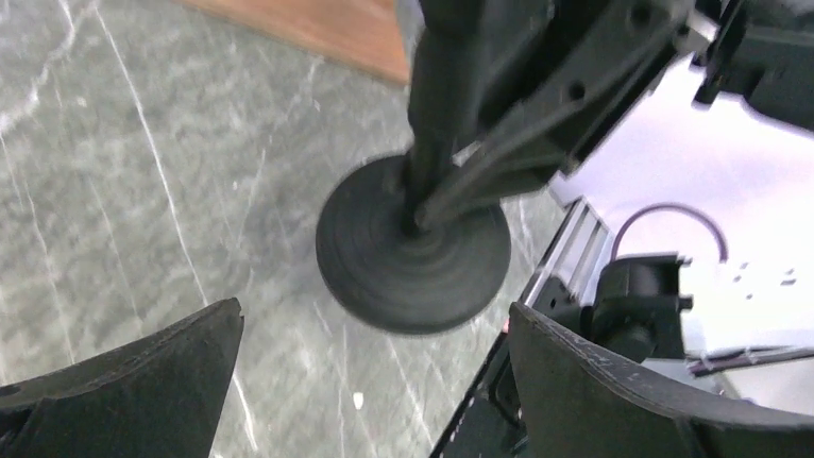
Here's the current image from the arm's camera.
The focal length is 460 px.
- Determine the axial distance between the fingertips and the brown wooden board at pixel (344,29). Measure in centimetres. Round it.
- 40 cm
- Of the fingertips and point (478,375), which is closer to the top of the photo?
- the fingertips
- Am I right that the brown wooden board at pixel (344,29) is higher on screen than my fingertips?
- yes
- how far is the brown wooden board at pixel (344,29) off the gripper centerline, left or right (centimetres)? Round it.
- left by 5 cm
